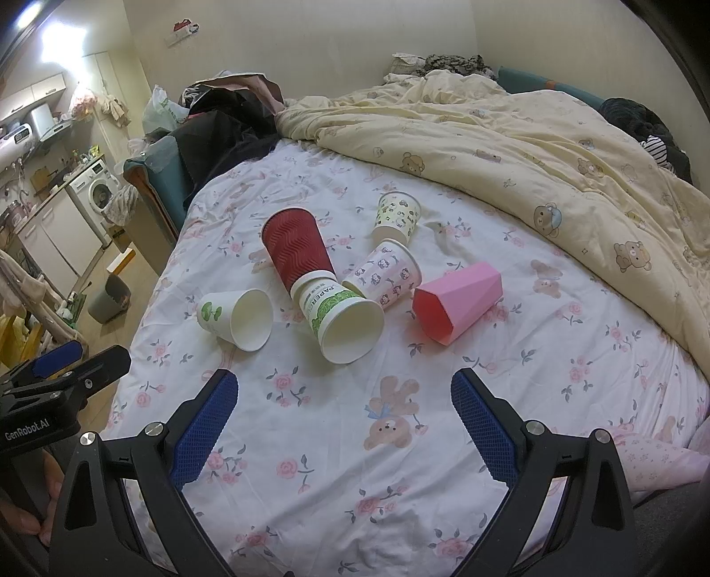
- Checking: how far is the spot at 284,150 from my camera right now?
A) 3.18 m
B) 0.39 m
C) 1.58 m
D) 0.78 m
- D
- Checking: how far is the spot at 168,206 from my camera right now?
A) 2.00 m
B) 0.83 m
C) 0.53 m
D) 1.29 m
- C
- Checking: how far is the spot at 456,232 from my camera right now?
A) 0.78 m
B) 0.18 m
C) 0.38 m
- C
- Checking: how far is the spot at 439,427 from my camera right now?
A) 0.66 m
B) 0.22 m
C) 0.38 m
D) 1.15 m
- B
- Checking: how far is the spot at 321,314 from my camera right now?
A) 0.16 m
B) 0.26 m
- B
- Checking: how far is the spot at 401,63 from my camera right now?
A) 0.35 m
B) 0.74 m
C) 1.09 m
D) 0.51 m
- C
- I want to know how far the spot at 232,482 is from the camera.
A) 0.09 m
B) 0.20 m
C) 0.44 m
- B
